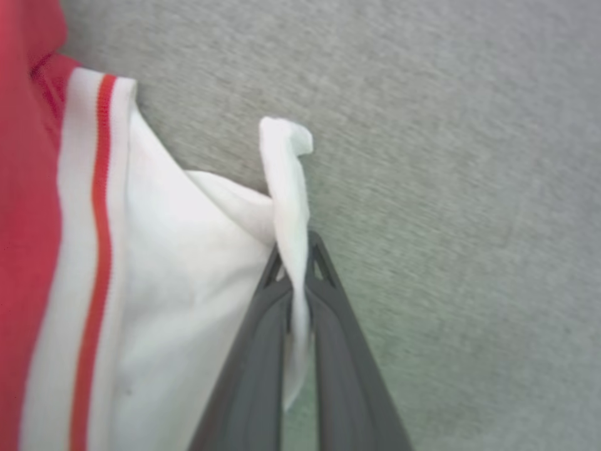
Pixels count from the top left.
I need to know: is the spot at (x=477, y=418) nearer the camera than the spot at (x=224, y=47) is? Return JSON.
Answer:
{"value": false}
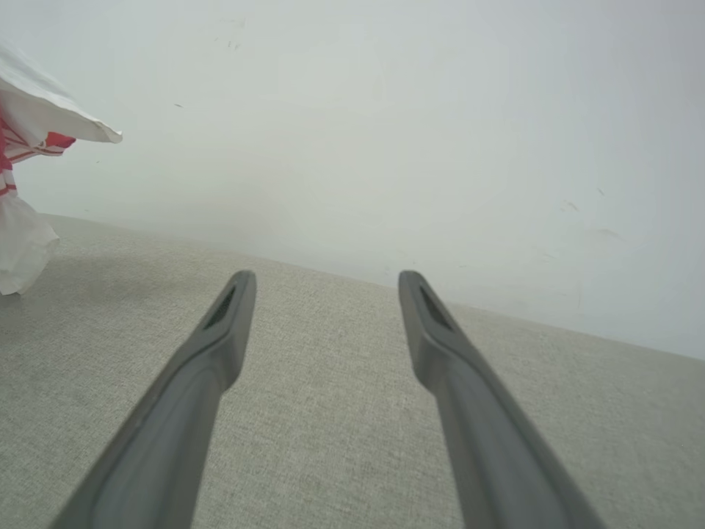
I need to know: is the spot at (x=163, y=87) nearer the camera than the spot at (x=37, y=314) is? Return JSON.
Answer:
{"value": false}
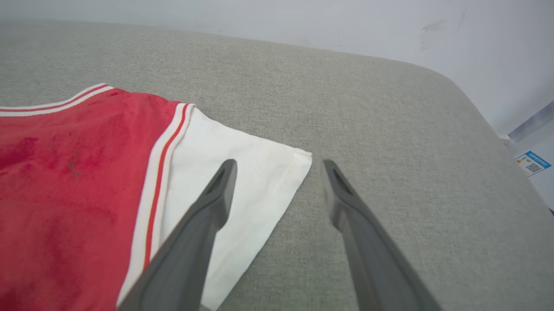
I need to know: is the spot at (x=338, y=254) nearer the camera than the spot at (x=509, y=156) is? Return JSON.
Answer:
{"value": true}
